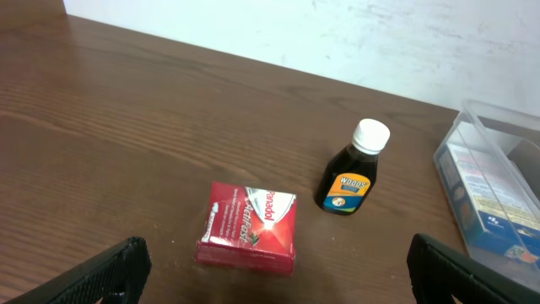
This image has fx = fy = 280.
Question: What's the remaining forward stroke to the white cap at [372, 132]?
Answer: 16.3cm

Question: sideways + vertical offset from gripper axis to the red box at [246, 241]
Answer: left: 2.1cm, then down: 9.6cm

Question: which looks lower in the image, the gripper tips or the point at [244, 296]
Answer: the point at [244, 296]

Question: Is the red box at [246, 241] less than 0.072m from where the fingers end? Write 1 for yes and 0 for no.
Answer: 0

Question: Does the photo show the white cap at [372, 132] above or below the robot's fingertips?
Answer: above

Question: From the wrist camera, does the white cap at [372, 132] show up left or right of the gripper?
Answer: right

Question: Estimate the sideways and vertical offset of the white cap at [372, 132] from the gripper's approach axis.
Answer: right: 9.2cm, then down: 2.1cm

